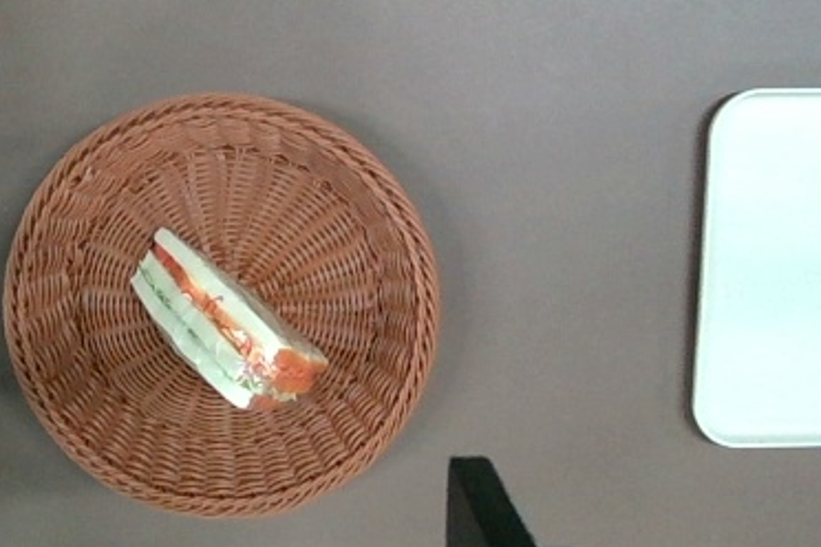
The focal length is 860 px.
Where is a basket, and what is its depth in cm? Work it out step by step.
Pixel: (73, 336)
Opposite edges: (28, 402), (413, 210)
Size in the image = √((413 − 28)² + (402 − 210)²) = 430 px
Physical size ≈ 29.1 cm
Depth = focal length × physical size ÷ size in the image = 860 × 29.1 ÷ 430 = 58.2 cm
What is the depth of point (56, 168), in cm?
56.0
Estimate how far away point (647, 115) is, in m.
0.606
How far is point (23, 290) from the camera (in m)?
0.572
